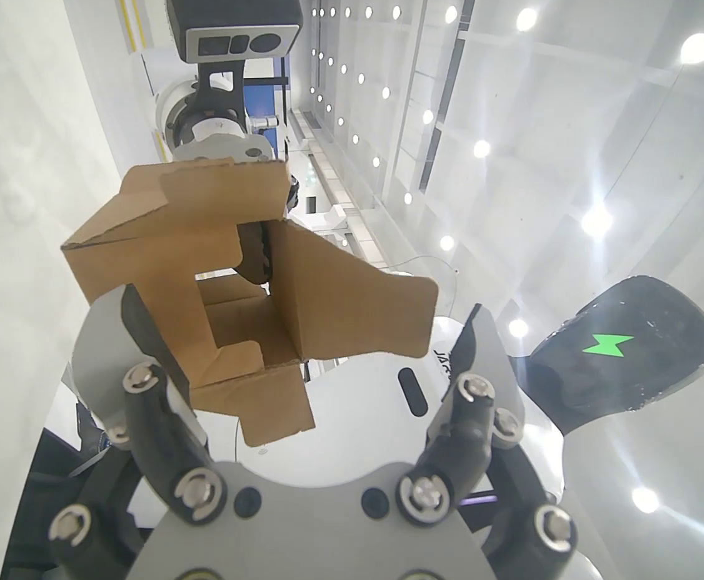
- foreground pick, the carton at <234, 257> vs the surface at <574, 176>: The carton at <234, 257>
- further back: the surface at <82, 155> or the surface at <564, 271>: The surface at <564, 271>
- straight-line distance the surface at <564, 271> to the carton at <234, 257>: 447.2 cm
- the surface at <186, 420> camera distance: 7.2 cm
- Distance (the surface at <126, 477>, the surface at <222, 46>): 19.6 cm
